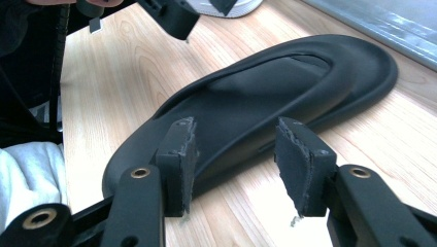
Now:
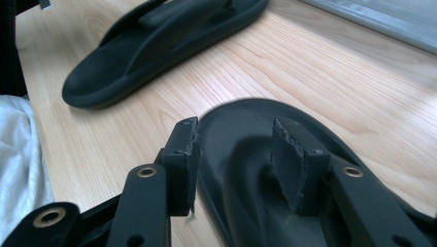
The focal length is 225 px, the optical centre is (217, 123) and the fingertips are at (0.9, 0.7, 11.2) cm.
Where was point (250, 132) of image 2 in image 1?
out of view
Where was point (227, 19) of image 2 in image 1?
[348, 103]
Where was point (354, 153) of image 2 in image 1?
out of view
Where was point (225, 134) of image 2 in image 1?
out of view
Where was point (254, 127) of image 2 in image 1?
out of view
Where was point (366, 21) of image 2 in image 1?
out of view
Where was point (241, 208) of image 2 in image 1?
out of view
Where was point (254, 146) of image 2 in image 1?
out of view
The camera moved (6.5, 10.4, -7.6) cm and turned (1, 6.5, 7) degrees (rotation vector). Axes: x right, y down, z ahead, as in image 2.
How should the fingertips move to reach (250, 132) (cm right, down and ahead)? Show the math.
Match in image 1: out of view, so can't triangulate
Depth by eye ≈ 18.7 cm
Right of the camera = (x − centre x) × depth / focal length = (250 − 217) × 18.7 / 225 = 2.7 cm
Down from the camera = (y − centre y) × depth / focal length = (132 − 123) × 18.7 / 225 = 0.7 cm
Offset = (right, down, depth) − fingertips = (2.7, 0.7, 18.7) − (0.9, 0.7, 11.2) = (1.8, 0.0, 7.5) cm
Between the fingers? no
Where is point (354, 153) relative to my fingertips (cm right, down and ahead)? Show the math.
Match in image 1: out of view, so can't triangulate
Depth by eye ≈ 17.3 cm
Right of the camera = (x − centre x) × depth / focal length = (354 − 217) × 17.3 / 225 = 10.5 cm
Down from the camera = (y − centre y) × depth / focal length = (153 − 123) × 17.3 / 225 = 2.3 cm
Offset = (right, down, depth) − fingertips = (10.5, 2.3, 17.3) − (0.9, 0.7, 11.2) = (9.6, 1.6, 6.1) cm
Between the fingers? no
